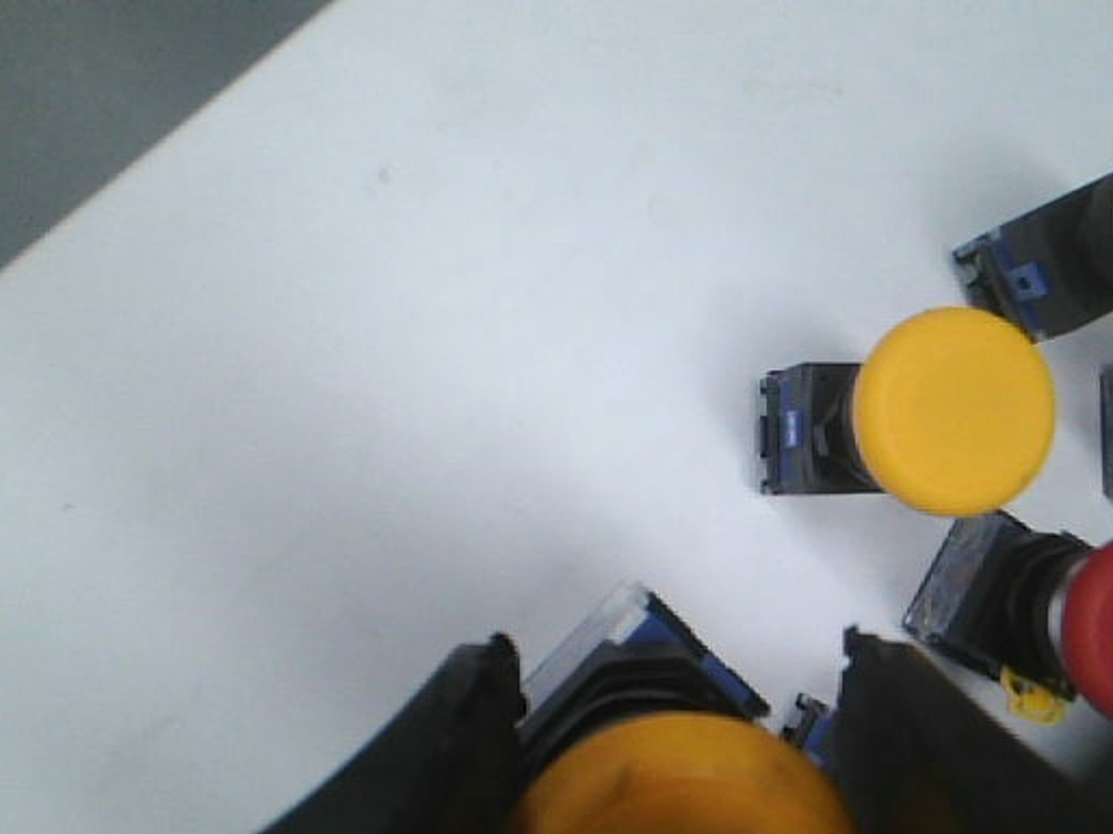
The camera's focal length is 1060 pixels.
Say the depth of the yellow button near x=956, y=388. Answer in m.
0.190 meters

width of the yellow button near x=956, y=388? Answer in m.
0.037 meters

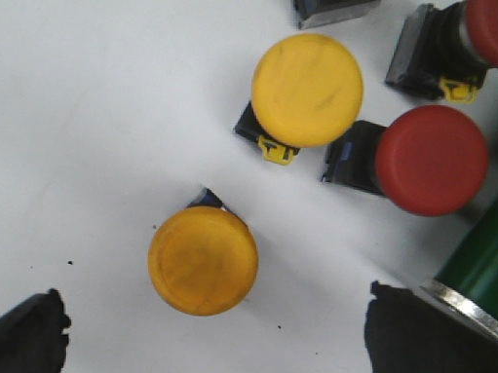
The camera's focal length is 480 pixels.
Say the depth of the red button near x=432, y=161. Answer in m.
0.163 meters

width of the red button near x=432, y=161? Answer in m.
0.037 meters

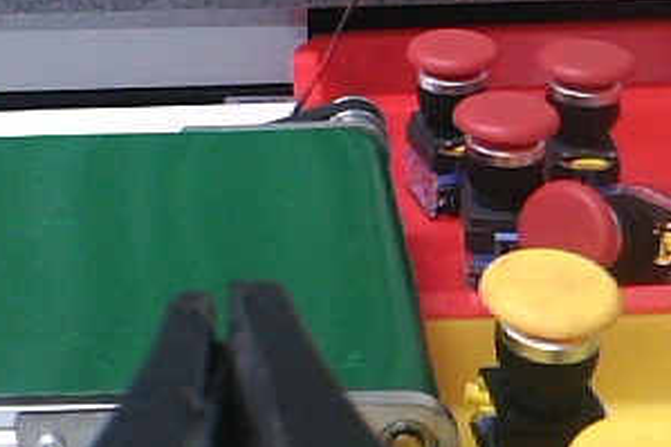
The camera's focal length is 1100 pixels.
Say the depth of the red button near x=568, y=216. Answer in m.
0.393 meters

